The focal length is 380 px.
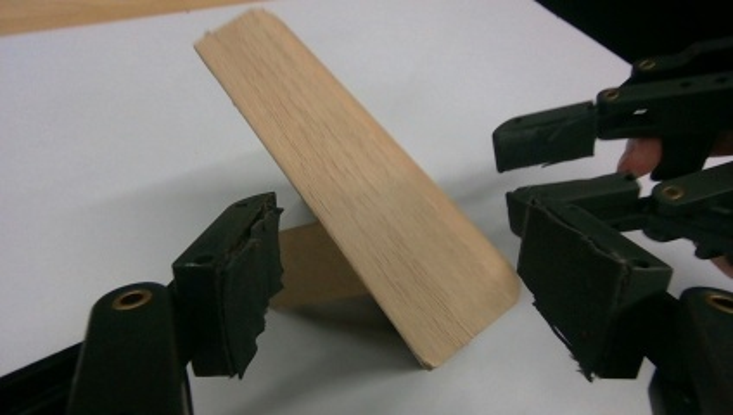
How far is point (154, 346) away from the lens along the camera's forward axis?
2.15 inches

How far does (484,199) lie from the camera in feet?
0.85

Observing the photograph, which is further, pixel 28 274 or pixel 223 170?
pixel 223 170

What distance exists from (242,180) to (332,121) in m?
0.14

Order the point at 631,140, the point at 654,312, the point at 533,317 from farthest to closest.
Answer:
the point at 533,317
the point at 631,140
the point at 654,312

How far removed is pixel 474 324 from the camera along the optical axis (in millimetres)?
81

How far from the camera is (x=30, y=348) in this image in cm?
15.9

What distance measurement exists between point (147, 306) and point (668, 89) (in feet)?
0.59

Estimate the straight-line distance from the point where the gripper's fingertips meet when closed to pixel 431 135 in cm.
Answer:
18.9

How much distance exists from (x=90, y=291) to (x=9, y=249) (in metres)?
0.05

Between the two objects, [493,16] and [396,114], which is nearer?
[396,114]

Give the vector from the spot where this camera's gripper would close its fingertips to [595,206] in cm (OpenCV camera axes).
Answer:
(6.5, -0.2, 1.1)

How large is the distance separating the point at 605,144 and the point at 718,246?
0.774ft

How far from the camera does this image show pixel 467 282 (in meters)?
0.09

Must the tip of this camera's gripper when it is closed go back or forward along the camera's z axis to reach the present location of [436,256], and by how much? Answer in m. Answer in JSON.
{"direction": "back", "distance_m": 0.024}

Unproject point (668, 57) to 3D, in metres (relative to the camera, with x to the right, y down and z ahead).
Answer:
(0.126, -0.063, 0.155)

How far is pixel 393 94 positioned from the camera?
1.016 ft

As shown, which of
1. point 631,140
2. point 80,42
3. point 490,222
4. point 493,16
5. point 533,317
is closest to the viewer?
point 631,140

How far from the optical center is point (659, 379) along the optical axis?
2.57 inches

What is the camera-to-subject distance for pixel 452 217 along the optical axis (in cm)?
9.1

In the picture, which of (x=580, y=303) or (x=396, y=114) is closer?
(x=580, y=303)

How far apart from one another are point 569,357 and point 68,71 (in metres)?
0.37

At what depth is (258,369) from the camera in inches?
6.71

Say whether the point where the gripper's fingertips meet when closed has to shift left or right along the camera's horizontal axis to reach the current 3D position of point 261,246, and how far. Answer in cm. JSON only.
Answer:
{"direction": "left", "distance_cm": 3.3}

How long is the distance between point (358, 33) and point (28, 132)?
0.27m

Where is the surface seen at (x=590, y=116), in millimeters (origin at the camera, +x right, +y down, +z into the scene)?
(89, -36, 149)

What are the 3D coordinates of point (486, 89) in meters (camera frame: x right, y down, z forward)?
(0.109, -0.108, 0.340)
